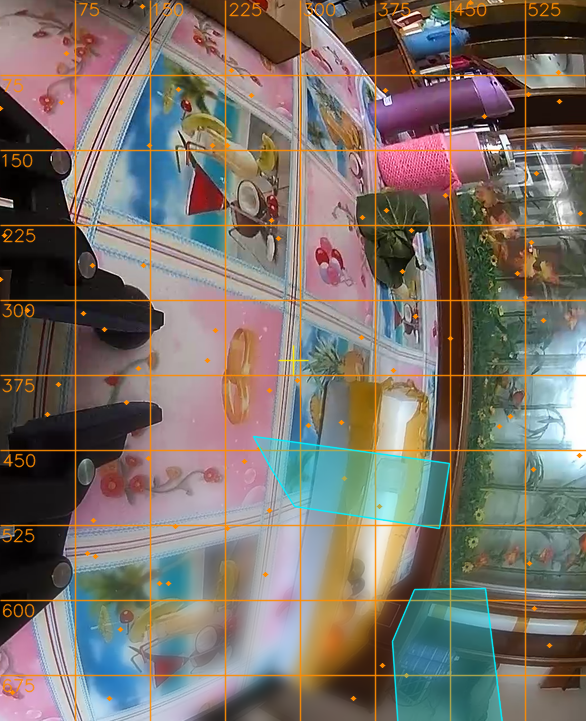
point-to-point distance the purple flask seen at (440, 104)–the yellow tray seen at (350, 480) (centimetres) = 49.8
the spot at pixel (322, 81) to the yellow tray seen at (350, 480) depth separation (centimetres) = 6.7
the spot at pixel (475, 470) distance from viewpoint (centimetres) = 109.4
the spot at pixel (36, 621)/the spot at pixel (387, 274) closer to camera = spot at pixel (36, 621)
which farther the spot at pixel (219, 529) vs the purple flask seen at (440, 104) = purple flask seen at (440, 104)
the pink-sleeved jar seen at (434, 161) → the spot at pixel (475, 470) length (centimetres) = 109.3
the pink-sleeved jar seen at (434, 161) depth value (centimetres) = 35.6
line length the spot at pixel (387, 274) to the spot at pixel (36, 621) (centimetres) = 41.2
